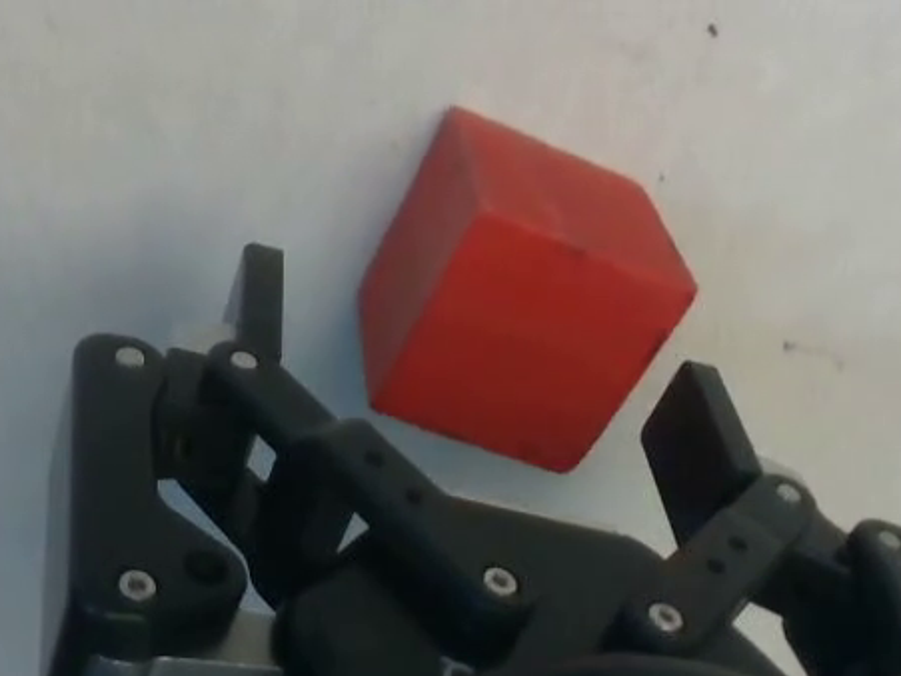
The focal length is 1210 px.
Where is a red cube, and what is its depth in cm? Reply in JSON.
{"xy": [526, 293], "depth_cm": 23.0}
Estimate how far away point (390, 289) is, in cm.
25.9
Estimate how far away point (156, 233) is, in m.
0.277
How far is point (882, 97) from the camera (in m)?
0.262
